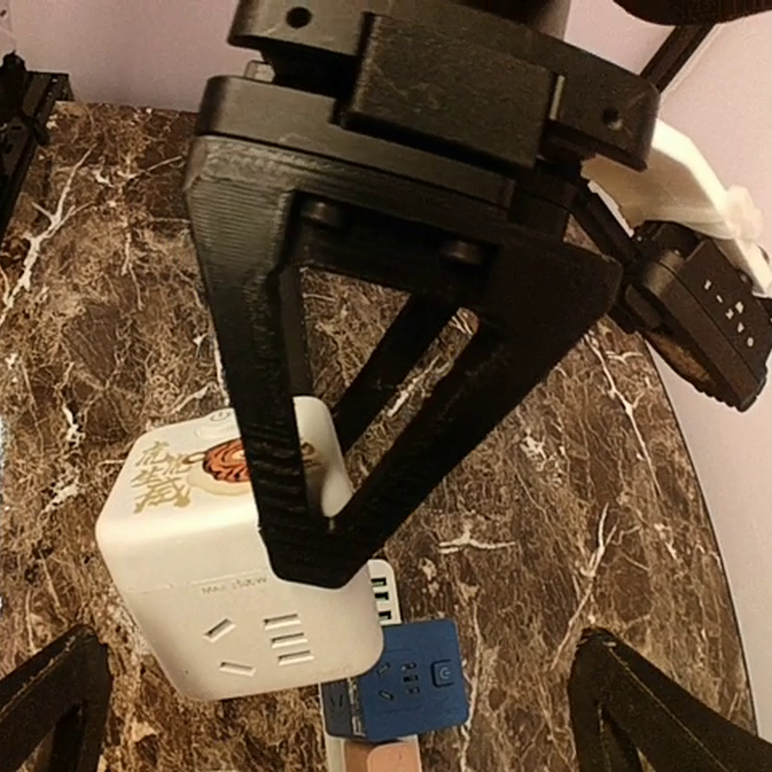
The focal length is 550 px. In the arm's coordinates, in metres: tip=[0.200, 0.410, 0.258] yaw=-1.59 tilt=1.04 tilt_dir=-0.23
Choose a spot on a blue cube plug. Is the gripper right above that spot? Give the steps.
Blue cube plug: pixel (414, 690)
Going straight down, the gripper lands at: (296, 672)
Error right in the picture ~ 0.095 m
Error up in the picture ~ -0.003 m
Picture right, in the arm's axes = (cos(yaw), sin(yaw)) = (cos(-1.59), sin(-1.59)) = (-0.019, -1.000)
Picture up, in the arm's axes = (-sin(yaw), cos(yaw)) = (1.000, -0.019)
Move = error right * picture right + error up * picture up = 0.095 * (-0.019, -1.000) + (-0.003) * (1.000, -0.019) = (-0.005, -0.095) m
Goal = tip + move = (0.200, 0.410) + (-0.005, -0.095) = (0.195, 0.315) m
Distance to move = sqrt((-0.005)**2 + (-0.095)**2) = 0.095 m
Lined up (within 0.02 m)? 0.095 >= 0.02, so no
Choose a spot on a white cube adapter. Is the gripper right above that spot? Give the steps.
White cube adapter: pixel (232, 631)
Going straight down, the gripper lands at: (296, 672)
Error right in the picture ~ -0.016 m
Error up in the picture ~ 0.009 m
Picture right, in the arm's axes = (cos(yaw), sin(yaw)) = (cos(-1.59), sin(-1.59)) = (-0.019, -1.000)
Picture up, in the arm's axes = (-sin(yaw), cos(yaw)) = (1.000, -0.019)
Move = error right * picture right + error up * picture up = -0.016 * (-0.019, -1.000) + 0.009 * (1.000, -0.019) = (0.009, 0.016) m
Goal = tip + move = (0.200, 0.410) + (0.009, 0.016) = (0.209, 0.426) m
Distance to move = sqrt(0.009**2 + 0.016**2) = 0.018 m
Lined up (within 0.02 m)? 0.018 < 0.02, so yes
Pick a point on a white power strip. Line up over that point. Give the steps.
White power strip: pixel (390, 591)
Going straight down, the gripper lands at: (296, 672)
Error right in the picture ~ 0.111 m
Error up in the picture ~ 0.062 m
Picture right, in the arm's axes = (cos(yaw), sin(yaw)) = (cos(-1.59), sin(-1.59)) = (-0.019, -1.000)
Picture up, in the arm's axes = (-sin(yaw), cos(yaw)) = (1.000, -0.019)
Move = error right * picture right + error up * picture up = 0.111 * (-0.019, -1.000) + 0.062 * (1.000, -0.019) = (0.060, -0.112) m
Goal = tip + move = (0.200, 0.410) + (0.060, -0.112) = (0.260, 0.298) m
Distance to move = sqrt(0.060**2 + (-0.112)**2) = 0.127 m
Lined up to begin with (within 0.02 m)? 0.127 >= 0.02, so no
